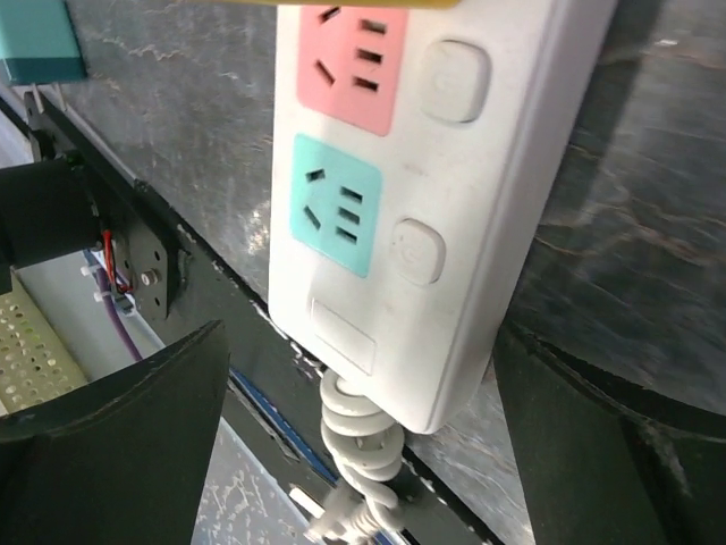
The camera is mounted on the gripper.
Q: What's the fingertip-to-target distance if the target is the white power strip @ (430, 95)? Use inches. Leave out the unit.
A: 2.8
